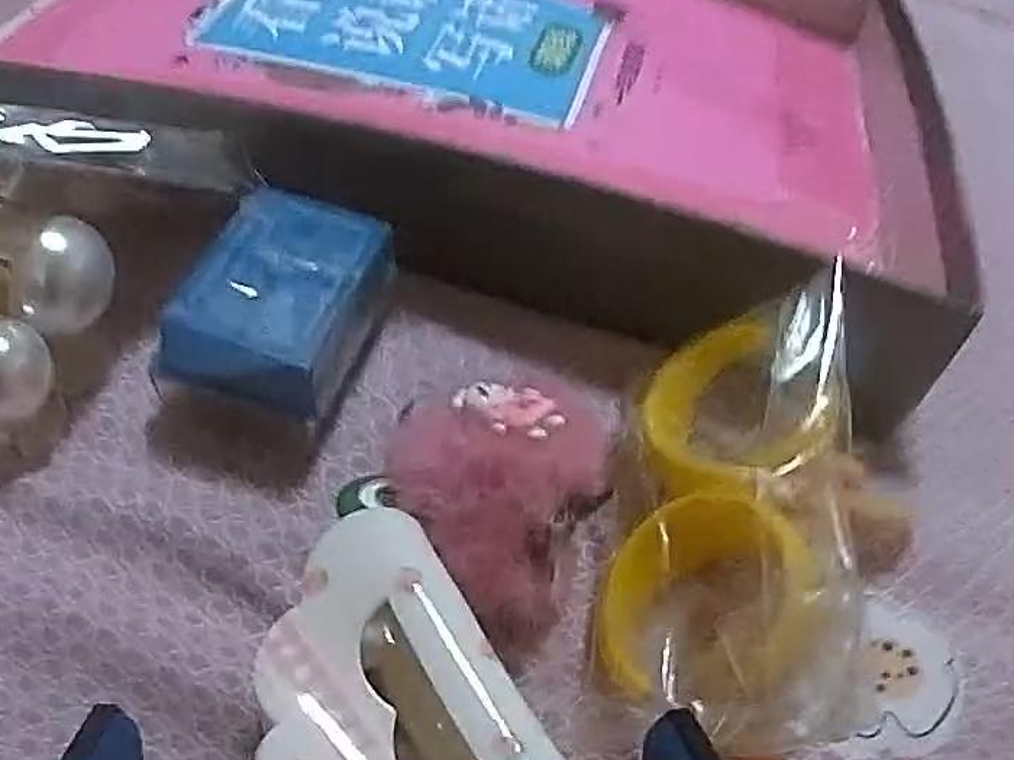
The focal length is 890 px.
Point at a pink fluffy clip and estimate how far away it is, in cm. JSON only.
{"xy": [503, 478], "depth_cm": 12.7}
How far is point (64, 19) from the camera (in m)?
0.26
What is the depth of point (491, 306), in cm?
18.6
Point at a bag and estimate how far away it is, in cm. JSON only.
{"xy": [720, 550], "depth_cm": 13.4}
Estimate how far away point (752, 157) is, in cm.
23.1
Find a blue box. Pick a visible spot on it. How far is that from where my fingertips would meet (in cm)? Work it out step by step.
Where the fingertips would meet: at (399, 745), depth: about 12.9 cm
Blue box: at (278, 304), depth: about 14.9 cm
Forward = object depth - fingertip depth = 14.9 - 12.9 = 2.0 cm
Right of the fingertips: about -2.0 cm
Down from the fingertips: about -7.0 cm
Straight-line distance = sqrt(forward^2 + right^2 + down^2) = sqrt(2.0^2 + (-2.0)^2 + (-7.0)^2) = 7.5 cm
